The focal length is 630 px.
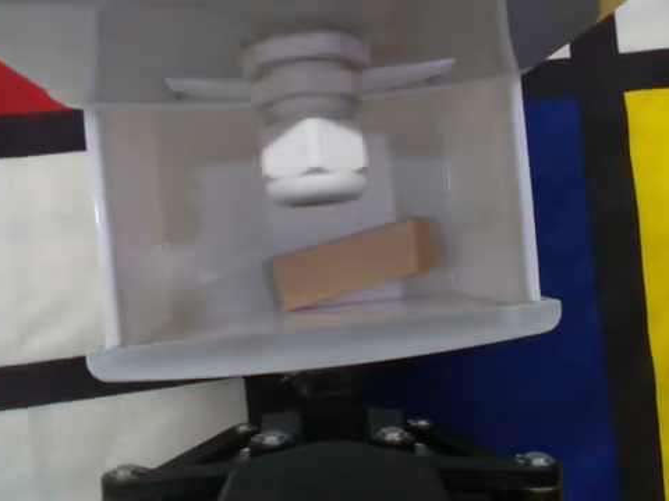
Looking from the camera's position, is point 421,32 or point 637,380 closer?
point 421,32

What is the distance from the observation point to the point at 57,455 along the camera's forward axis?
303 mm

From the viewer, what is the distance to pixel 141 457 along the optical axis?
1.006 feet

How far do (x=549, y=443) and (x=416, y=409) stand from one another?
0.238 ft

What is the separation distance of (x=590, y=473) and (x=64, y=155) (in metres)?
0.308

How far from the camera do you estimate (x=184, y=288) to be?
30.1 cm

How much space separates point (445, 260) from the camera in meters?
0.305

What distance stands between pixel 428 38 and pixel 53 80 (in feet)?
0.364

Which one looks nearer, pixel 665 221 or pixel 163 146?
pixel 163 146

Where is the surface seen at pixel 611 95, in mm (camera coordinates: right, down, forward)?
(144, -81, 327)

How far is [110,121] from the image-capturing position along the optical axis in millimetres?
214

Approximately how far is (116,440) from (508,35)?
0.250 meters

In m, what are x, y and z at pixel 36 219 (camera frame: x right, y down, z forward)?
(-0.140, -0.015, 0.301)

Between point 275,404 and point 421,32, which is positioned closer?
point 421,32

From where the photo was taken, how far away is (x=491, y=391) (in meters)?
0.323

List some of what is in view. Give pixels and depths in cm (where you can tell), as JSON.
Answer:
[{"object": "drawer", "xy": [311, 347]}, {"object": "tan wooden block", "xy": [354, 262], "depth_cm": 28.3}]

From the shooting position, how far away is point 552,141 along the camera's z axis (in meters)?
0.324

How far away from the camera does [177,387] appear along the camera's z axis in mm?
308
